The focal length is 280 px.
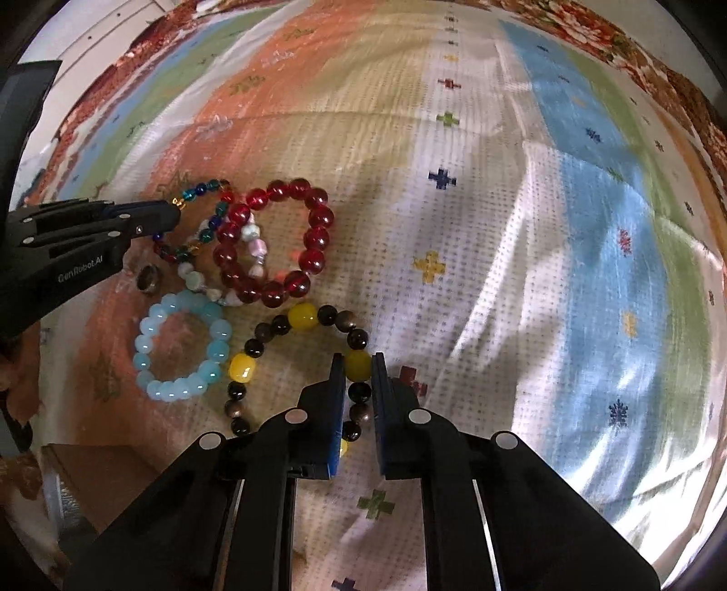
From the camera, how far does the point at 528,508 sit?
0.039 m

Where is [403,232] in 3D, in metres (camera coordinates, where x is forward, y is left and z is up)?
(0.138, -0.021, 0.033)

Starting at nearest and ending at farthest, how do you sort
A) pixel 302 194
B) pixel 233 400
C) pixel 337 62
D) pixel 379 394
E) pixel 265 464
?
pixel 265 464, pixel 379 394, pixel 233 400, pixel 302 194, pixel 337 62

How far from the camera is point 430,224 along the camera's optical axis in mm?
138

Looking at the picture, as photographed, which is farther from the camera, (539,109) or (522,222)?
(539,109)

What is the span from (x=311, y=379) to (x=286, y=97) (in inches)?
8.49

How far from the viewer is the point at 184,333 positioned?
0.132 metres

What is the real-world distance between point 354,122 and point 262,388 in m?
0.172

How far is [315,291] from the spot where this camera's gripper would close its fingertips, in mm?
47

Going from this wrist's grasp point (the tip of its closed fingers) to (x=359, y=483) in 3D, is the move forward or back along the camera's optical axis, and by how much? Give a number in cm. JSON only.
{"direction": "back", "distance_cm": 2.4}

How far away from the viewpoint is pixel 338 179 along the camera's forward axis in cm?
15.0

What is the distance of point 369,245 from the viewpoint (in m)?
0.138

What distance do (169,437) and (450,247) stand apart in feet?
0.611

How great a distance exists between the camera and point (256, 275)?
135 mm

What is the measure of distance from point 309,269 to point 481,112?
0.558 ft

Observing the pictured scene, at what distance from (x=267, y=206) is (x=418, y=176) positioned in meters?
0.088

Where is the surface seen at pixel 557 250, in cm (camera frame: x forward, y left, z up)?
(12.9, -11.1, 2.7)

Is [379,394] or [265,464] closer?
[265,464]

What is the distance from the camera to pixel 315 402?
0.272 feet

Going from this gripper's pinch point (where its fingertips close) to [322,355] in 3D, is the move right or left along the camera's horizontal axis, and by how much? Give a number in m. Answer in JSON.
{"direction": "left", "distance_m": 0.019}

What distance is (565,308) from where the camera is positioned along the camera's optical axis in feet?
0.397

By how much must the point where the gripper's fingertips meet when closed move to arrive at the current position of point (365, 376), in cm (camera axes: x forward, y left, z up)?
(-1.5, 0.0, 0.4)

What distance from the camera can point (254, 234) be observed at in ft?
0.469

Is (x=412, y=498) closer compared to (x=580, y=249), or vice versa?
(x=412, y=498)

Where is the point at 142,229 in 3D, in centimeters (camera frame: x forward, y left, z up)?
(12.1, 12.6, 3.9)

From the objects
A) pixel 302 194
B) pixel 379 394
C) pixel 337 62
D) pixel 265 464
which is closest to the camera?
pixel 265 464

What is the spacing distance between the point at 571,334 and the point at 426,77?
22.1cm
